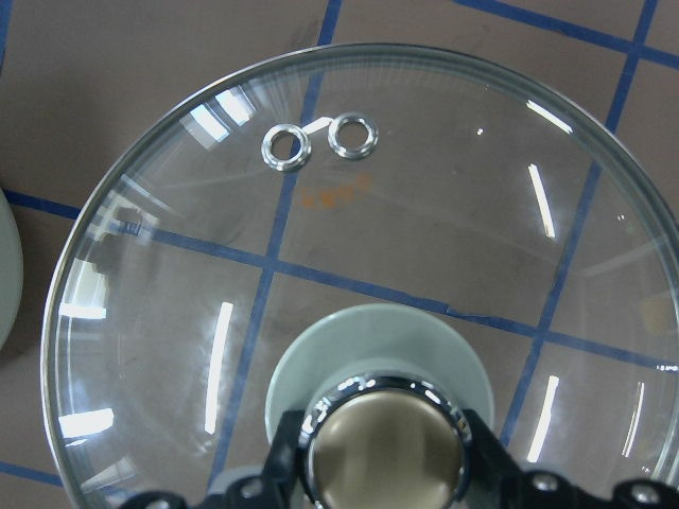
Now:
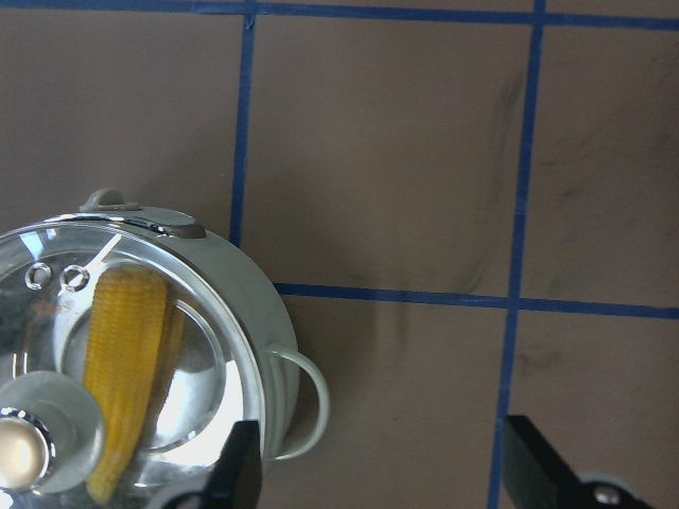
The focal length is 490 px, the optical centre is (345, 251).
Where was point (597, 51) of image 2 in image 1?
[403, 17]
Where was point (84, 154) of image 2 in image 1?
out of view
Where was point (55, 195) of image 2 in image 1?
out of view
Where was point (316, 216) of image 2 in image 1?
[77, 132]
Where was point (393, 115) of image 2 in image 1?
[175, 38]
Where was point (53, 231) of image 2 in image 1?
out of view
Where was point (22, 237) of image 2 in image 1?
out of view
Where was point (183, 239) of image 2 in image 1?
out of view
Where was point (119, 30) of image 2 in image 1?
out of view
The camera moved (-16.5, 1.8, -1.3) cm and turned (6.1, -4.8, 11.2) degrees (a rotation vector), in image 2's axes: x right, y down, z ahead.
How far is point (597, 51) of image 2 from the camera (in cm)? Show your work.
Same point in image 1: (403, 17)
Lens distortion: small
Corrected for the turn = (403, 17) rotated by (-6.1, 4.8, -11.2) degrees = (401, 66)
Disparity in x = 401 - 597 = -196 px
Pixels from centre = 401 - 345 = 56 px
Depth = (focal length * move right - pixels from centre * move ahead) / disparity = (490 * (-16.5) - 56 * (-1.3)) / (-196) = (-8085 - (-72.8)) / (-196) = -8012.2 / (-196) = 40.9 cm
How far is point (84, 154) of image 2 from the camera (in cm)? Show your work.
Same point in image 1: out of view, so can't triangulate
Depth by eye: about 42.9 cm
